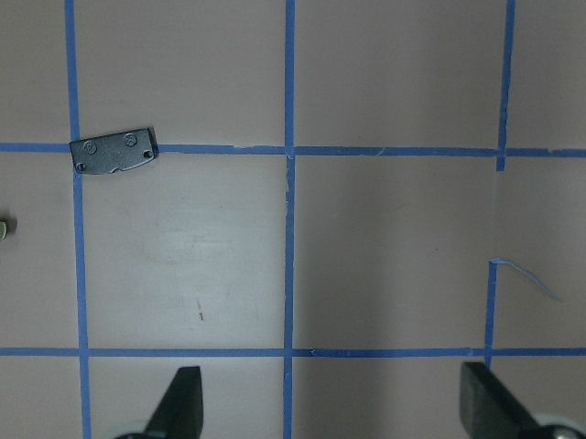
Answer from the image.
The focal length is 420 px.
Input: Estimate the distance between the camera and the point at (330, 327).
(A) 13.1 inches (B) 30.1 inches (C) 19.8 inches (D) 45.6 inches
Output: C
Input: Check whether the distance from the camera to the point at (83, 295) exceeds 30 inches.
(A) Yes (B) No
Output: B
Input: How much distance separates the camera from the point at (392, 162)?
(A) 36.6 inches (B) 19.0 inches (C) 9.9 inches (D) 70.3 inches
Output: B
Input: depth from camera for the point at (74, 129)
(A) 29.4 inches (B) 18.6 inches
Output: B
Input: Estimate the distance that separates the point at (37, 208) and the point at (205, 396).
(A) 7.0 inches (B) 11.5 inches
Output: B
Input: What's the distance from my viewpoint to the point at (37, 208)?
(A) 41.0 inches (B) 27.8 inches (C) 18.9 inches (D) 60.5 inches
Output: C
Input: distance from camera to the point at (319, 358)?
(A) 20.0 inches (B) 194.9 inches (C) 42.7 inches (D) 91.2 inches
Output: A
